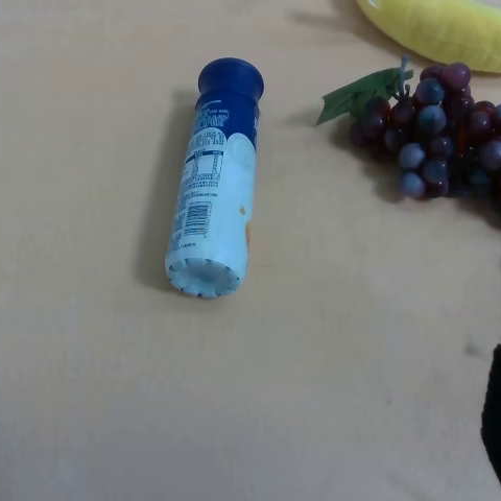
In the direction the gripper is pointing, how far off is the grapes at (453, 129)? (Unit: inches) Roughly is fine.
13 inches.
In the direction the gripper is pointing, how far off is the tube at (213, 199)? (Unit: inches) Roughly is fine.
11 inches.
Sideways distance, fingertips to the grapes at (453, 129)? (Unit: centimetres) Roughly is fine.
Right 17 centimetres.
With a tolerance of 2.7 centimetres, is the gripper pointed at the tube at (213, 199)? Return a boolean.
False
